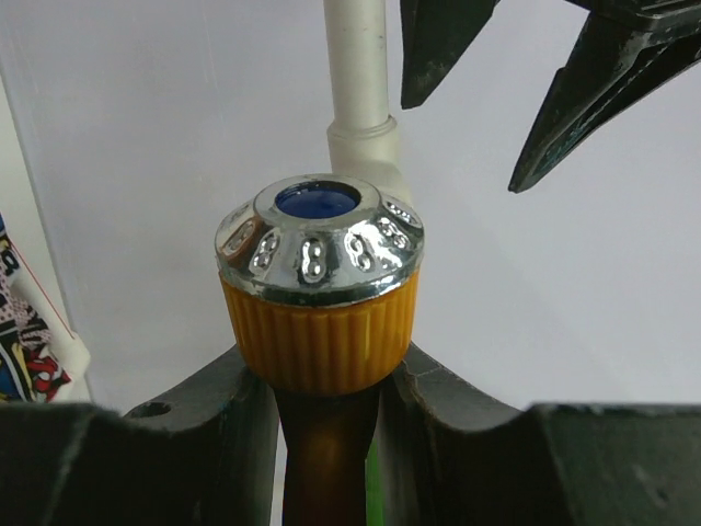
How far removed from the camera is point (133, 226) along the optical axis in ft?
1.940

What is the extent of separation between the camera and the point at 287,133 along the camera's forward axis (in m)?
0.577

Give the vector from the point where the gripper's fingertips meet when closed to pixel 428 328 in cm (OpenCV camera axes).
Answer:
(11.4, 7.2, 50.5)

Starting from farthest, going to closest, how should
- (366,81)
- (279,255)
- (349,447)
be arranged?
1. (366,81)
2. (349,447)
3. (279,255)

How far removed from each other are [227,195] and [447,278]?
307mm

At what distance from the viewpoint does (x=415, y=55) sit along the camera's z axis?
250 mm

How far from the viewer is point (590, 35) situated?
170 millimetres

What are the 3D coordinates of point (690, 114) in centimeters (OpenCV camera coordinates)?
(42.1, -18.4, 60.1)

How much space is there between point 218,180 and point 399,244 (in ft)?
1.780

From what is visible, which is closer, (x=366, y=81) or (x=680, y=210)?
(x=366, y=81)

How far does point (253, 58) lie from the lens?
0.552m

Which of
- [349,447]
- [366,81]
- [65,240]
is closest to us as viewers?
[349,447]

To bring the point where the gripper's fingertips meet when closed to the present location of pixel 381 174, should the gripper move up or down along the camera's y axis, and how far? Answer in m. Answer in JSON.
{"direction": "up", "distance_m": 0.061}

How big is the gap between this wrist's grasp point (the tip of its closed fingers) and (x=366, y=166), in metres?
0.108

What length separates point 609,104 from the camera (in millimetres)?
208

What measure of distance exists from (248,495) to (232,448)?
0.015 metres

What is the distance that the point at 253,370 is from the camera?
94 millimetres

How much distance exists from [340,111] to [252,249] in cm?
16.7

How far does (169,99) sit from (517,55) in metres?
0.419

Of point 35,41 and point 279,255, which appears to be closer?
point 279,255

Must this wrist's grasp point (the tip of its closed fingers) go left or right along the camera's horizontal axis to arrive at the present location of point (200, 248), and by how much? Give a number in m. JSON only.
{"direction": "left", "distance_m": 0.186}

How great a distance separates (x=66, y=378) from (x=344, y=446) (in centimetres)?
52.3

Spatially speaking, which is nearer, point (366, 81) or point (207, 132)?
point (366, 81)

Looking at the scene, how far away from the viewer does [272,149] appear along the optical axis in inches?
22.85

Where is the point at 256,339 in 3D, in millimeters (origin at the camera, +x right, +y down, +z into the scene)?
(-17, 14, 85)

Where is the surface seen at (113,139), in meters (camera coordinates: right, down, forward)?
(-0.290, -0.150, 0.563)

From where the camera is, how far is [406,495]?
0.219 ft
